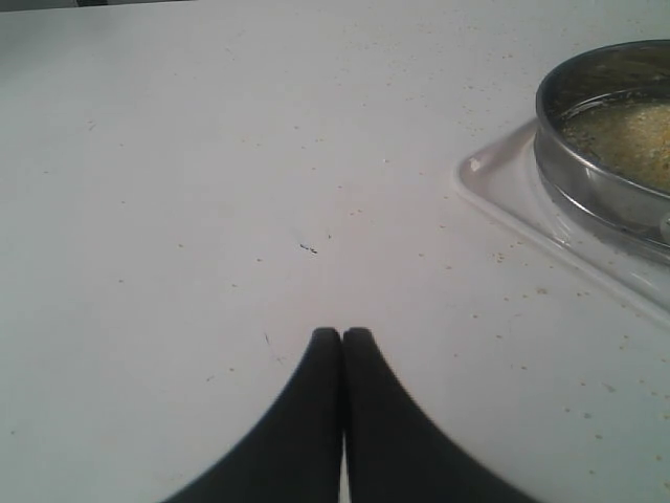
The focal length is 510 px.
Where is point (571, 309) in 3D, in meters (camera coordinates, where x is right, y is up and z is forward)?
(0.129, -0.044, 0.283)

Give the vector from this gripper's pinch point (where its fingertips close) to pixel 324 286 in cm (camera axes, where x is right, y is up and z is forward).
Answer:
(-0.7, -0.3, 18.5)

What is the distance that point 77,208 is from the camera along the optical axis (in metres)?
0.374

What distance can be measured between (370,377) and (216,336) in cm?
20.7

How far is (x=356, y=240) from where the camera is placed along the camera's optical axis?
33.1cm

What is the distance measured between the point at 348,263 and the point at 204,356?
0.100 meters

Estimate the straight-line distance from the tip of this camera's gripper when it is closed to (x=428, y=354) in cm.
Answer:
15.8

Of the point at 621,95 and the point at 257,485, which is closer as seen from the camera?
the point at 257,485

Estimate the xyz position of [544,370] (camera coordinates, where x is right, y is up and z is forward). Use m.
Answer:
(0.105, -0.070, 0.257)

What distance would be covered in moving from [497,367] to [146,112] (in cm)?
37.0

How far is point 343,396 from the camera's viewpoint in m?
0.089

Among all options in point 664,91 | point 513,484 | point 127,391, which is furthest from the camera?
point 664,91

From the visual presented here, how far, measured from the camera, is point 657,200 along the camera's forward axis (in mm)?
266

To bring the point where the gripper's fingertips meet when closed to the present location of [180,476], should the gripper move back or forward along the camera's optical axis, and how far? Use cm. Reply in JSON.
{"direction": "forward", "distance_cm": 11.2}

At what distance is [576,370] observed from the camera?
0.841 ft

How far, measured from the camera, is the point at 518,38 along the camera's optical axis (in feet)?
1.726

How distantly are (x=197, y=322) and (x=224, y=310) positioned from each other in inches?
0.63

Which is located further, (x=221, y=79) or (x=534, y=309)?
(x=221, y=79)

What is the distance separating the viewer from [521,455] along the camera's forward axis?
228 millimetres

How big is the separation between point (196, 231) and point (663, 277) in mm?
284

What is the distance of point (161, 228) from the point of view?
0.352 m

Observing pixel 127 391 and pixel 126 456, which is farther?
pixel 127 391

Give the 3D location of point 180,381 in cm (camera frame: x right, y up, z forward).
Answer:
(-7.8, -7.9, 26.5)

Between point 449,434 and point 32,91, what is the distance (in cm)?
50.1

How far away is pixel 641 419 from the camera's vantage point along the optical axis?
23.7cm

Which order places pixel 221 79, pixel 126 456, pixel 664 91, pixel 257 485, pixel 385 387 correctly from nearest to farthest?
1. pixel 257 485
2. pixel 385 387
3. pixel 126 456
4. pixel 664 91
5. pixel 221 79

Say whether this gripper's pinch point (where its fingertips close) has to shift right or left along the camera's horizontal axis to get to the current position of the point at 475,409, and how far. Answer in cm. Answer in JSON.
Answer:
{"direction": "right", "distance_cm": 6.5}
